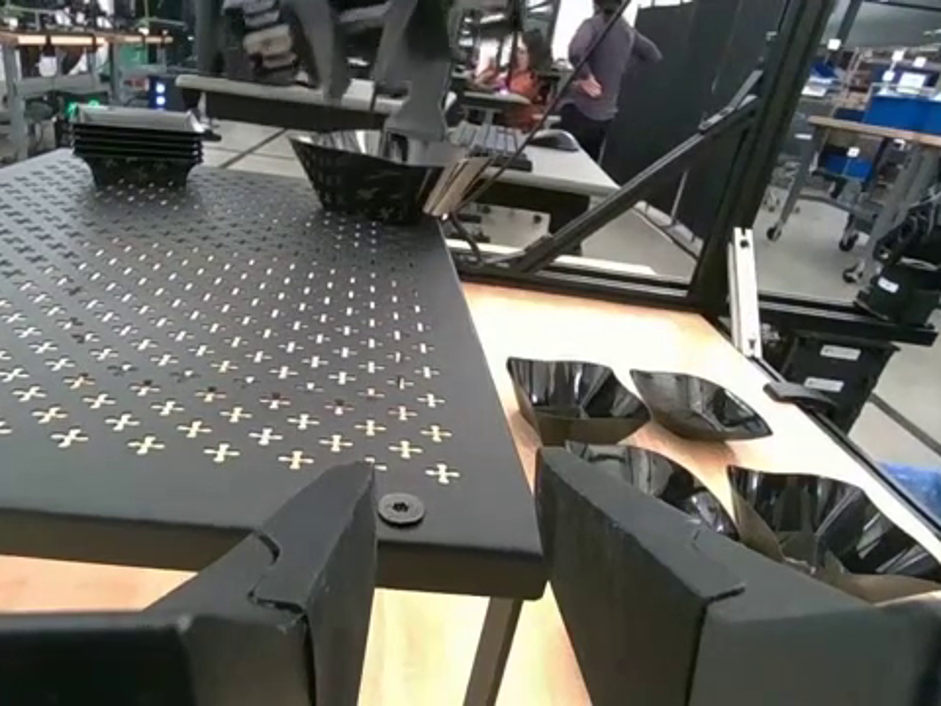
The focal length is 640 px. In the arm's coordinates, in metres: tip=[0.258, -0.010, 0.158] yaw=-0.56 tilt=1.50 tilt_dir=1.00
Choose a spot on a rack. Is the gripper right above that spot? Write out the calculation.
Rack: at (455, 571)
Going straight down, the gripper lands at: (430, 564)
Error right in the image ≈ 0.006 m
Error up in the image ≈ 0.004 m
Image right, in the arm's axes = (cos(yaw), sin(yaw)) = (cos(-0.56), sin(-0.56)) = (0.847, -0.531)
Image up, in the arm's axes = (-sin(yaw), cos(yaw)) = (0.531, 0.847)
Move = error right × image right + error up × image up = 0.006 × (0.847, -0.531) + 0.004 × (0.531, 0.847) = (0.007, 0.000) m
New position = tip + move = (0.258, -0.010) + (0.007, 0.000) = (0.265, -0.010) m
Length of the move = √(0.007² + 0.000²) = 0.007 m
Lined up (within 0.02 m)? 0.007 < 0.02, so yes
